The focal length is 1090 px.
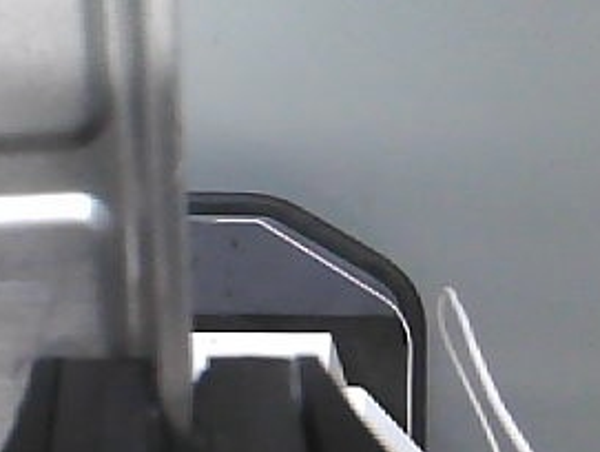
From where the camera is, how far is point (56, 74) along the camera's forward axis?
121 millimetres

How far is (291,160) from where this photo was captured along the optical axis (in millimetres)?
956

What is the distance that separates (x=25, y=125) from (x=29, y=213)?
1.3 cm

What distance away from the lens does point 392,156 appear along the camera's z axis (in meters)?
0.93

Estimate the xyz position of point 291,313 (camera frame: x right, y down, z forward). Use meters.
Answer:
(-0.008, 0.076, 0.959)

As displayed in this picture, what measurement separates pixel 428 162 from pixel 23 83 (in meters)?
0.82

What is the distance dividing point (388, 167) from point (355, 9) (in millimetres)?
136

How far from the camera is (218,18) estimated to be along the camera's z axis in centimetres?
110.8

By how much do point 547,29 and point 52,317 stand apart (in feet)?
2.73

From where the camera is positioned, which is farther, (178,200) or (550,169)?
(550,169)

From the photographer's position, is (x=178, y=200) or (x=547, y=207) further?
(x=547, y=207)

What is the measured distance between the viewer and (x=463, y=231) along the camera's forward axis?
3.099ft

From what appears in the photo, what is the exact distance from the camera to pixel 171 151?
130 mm

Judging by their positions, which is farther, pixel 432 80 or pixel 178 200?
pixel 432 80

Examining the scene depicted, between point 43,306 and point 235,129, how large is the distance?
0.86 m

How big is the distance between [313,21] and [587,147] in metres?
0.25

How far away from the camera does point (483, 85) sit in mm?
914

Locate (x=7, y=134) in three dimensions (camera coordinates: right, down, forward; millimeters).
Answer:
(-33, -10, 119)

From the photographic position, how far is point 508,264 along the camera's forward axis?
948 millimetres

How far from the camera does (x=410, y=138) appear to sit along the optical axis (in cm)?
92.4

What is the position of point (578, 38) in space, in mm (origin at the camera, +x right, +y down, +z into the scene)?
(226, -155, 916)
